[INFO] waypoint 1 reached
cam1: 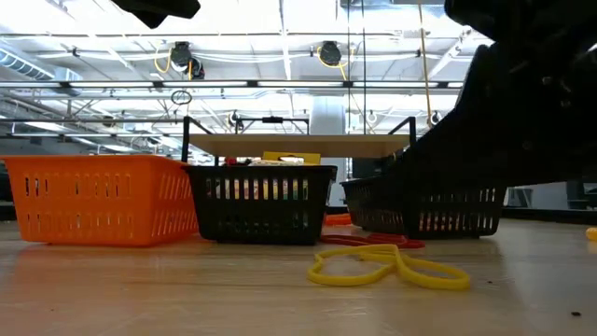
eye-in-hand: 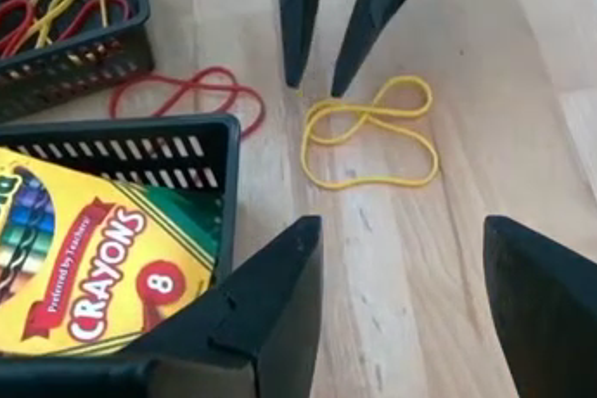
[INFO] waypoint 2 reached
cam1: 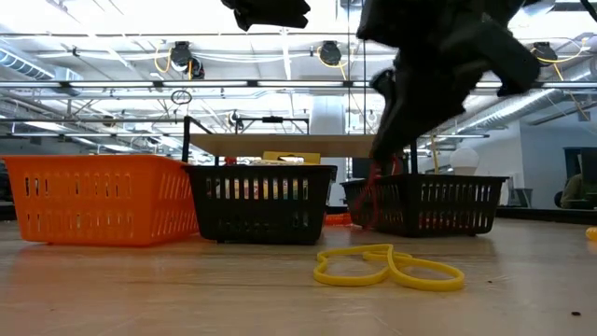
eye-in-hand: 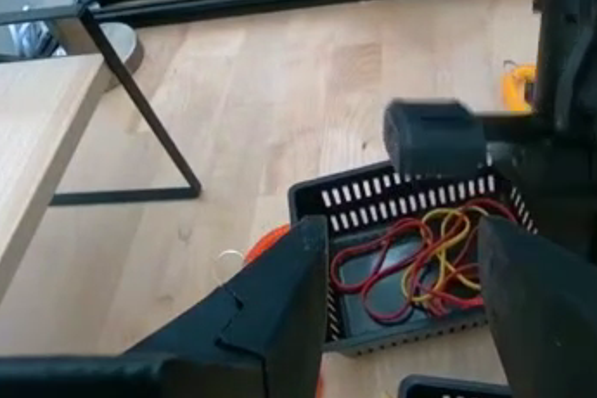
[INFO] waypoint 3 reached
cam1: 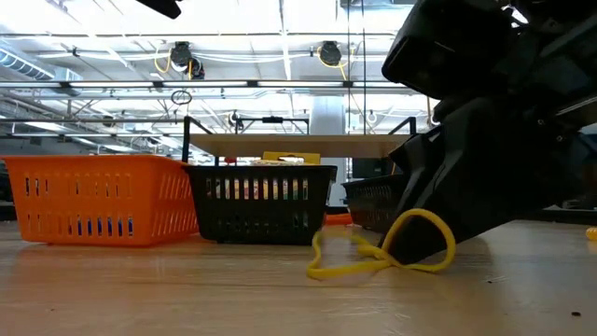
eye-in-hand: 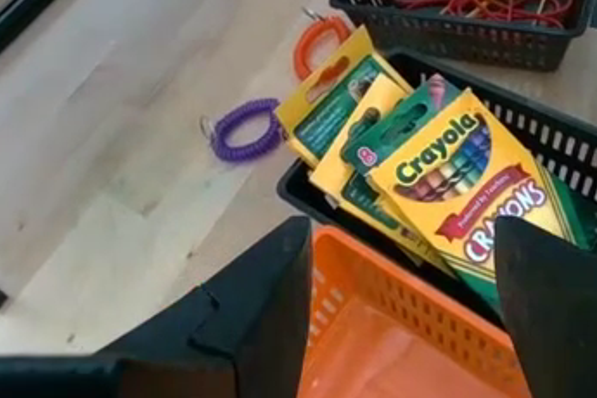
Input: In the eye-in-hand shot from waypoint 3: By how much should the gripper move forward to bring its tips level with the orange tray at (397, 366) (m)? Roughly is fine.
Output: around 0.12 m
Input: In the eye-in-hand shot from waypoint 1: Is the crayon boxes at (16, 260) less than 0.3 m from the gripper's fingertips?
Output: yes
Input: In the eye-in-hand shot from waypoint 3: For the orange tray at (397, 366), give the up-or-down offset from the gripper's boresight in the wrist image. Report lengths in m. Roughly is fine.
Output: down: 0.15 m
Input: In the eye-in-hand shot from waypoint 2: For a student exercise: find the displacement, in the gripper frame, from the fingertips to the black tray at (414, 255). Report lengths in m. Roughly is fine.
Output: right: 0.03 m, down: 0.14 m, forward: 0.22 m
